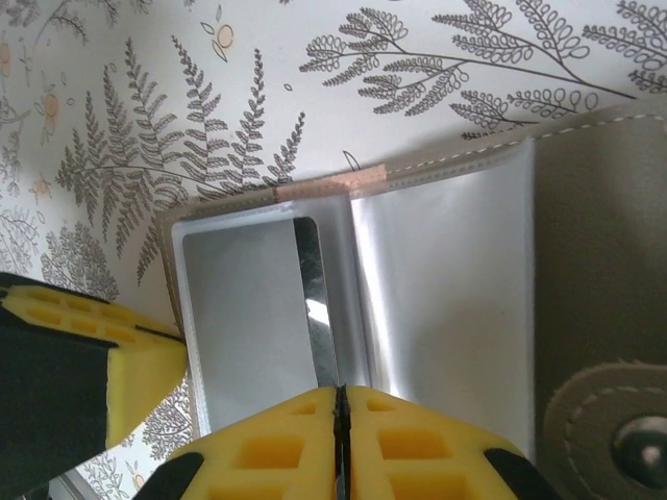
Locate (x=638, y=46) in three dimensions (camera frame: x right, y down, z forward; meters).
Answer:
(0.060, -0.040, 0.080)

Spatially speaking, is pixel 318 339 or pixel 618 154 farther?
pixel 318 339

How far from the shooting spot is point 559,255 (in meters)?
0.09

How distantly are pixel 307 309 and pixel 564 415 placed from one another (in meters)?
0.07

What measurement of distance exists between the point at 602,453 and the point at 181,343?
14.2 centimetres

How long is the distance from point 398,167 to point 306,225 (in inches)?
1.16

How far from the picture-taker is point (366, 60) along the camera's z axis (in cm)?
11.1

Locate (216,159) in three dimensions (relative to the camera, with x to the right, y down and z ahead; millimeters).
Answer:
(-43, -32, 145)

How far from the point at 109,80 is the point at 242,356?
0.438ft

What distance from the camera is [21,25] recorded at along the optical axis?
21.1 centimetres

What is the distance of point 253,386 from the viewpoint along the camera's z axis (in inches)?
5.39

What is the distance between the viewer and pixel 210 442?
0.07 metres

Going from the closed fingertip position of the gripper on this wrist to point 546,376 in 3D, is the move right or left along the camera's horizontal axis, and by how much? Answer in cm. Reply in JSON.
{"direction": "right", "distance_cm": 4.8}

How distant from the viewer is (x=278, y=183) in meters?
0.13

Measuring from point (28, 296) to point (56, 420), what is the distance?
0.05 metres

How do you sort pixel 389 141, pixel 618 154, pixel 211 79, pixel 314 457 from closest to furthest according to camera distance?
pixel 314 457 → pixel 618 154 → pixel 389 141 → pixel 211 79

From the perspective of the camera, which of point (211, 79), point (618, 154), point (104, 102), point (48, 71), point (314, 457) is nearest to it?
point (314, 457)

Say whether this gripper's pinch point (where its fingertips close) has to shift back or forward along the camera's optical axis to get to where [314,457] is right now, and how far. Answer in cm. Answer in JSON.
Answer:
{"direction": "back", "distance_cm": 3.2}

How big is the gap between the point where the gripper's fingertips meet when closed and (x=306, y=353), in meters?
0.03

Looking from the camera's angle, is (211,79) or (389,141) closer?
(389,141)

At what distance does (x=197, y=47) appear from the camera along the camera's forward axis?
0.14m

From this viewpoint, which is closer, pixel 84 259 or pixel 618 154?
pixel 618 154

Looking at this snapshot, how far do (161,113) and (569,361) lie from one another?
0.16m

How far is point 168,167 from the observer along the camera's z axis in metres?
0.16

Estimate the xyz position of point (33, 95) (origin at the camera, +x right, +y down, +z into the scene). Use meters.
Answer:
(-0.160, -0.082, 0.212)

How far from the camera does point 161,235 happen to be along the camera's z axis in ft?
0.55

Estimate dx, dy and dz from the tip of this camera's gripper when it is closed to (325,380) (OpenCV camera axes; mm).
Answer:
(-4, 2, 24)
